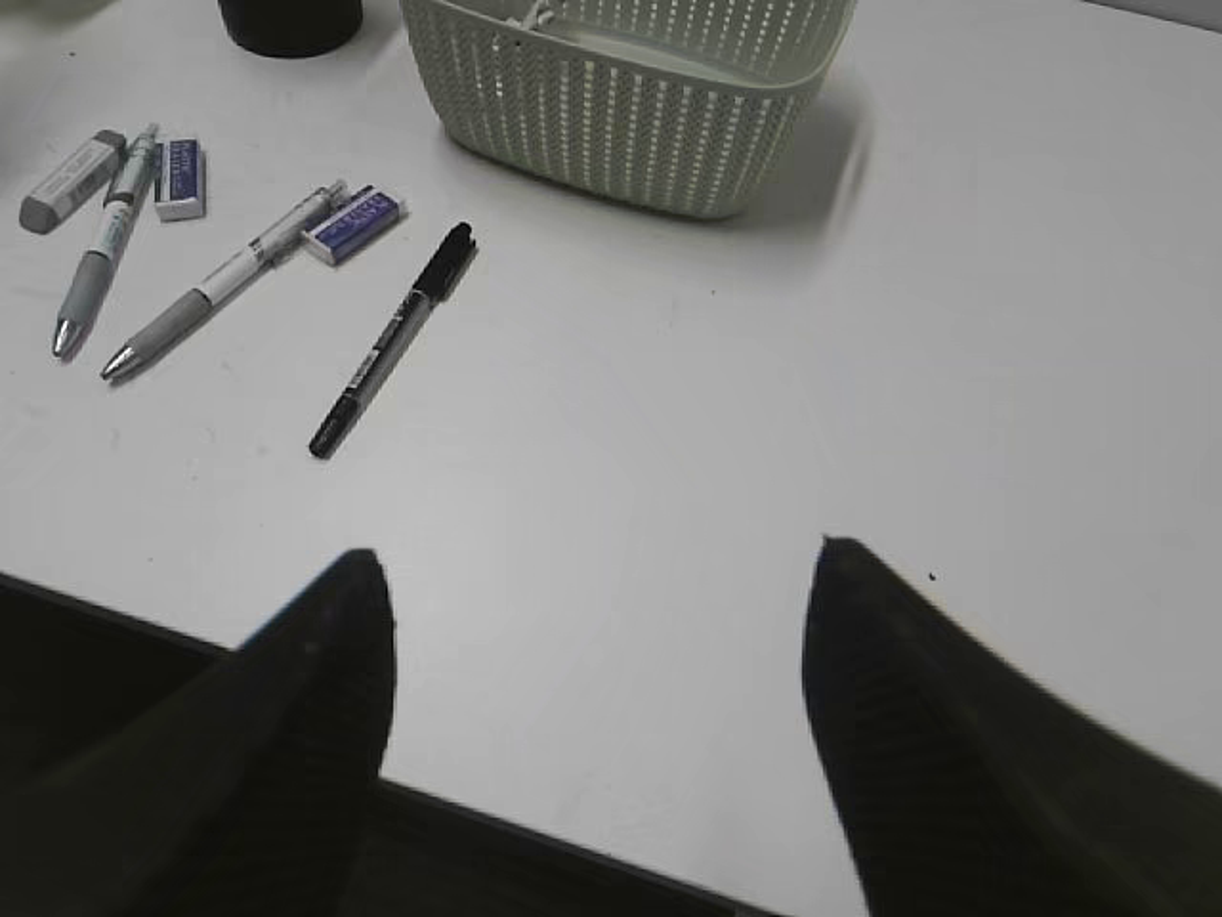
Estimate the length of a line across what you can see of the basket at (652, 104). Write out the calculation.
Physical size ≈ 17.9 cm
Edge pixels: (434, 108), (802, 108)
Size in the image = 802 − 434 = 368 px
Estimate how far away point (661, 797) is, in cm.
31.1
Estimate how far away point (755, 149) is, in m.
0.415
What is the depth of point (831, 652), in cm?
11.0
